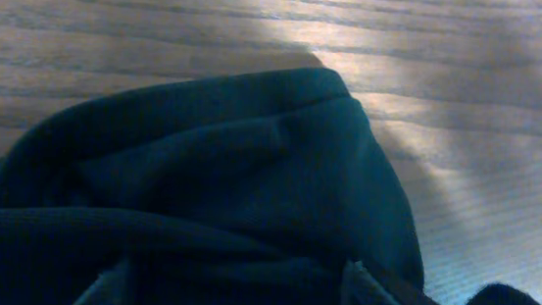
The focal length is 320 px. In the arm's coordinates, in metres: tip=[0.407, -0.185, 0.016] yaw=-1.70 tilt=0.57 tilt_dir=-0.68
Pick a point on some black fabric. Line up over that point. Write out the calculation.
Black fabric: at (216, 178)
Where the gripper would land: (219, 256)
Gap right in the image ≈ 0.002 m
Gap up in the image ≈ 0.024 m
Image right, in the arm's axes = (cos(yaw), sin(yaw)) = (cos(-1.70), sin(-1.70)) = (-0.129, -0.992)
Image up, in the arm's axes = (-sin(yaw), cos(yaw)) = (0.992, -0.129)
Move = gap right × image right + gap up × image up = 0.002 × (-0.129, -0.992) + 0.024 × (0.992, -0.129) = (0.024, -0.005) m
Target = tip + move = (0.407, -0.185) + (0.024, -0.005) = (0.431, -0.190) m
Length of the move = √(0.024² + (-0.005)²) = 0.025 m
Lined up to begin with (within 0.02 m)? 0.025 ≥ 0.02, so no
